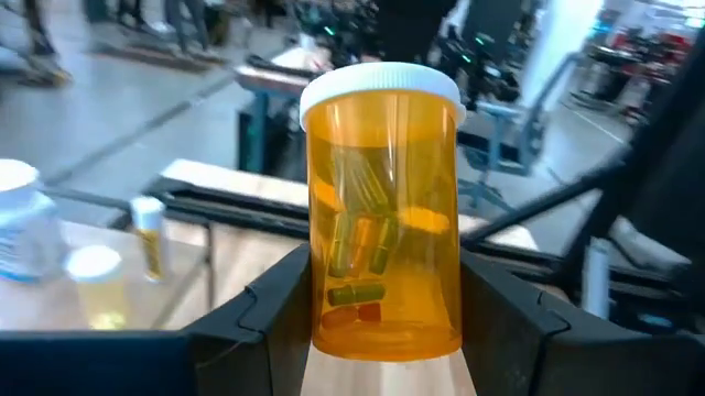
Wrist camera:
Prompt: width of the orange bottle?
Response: 0.039 m

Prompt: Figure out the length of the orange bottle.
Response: 0.072 m

